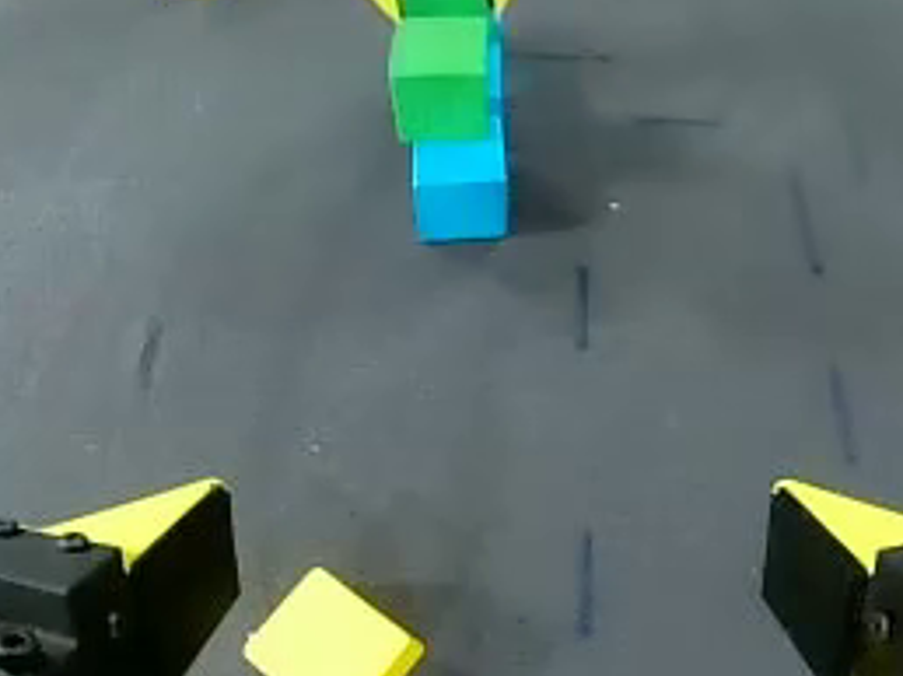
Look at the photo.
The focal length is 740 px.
- Tell me whether the yellow cube at <320, 646> needs to go down or up in the image to reach the green cube at <439, 64>.
- Up
- Versus the yellow cube at <320, 646>, is the green cube at <439, 64> closer or farther in camera depth?
- Farther
- Please say whether the green cube at <439, 64> is narrow enough for gripper fingers that open to 10 millimetres. Return a boolean.
- False
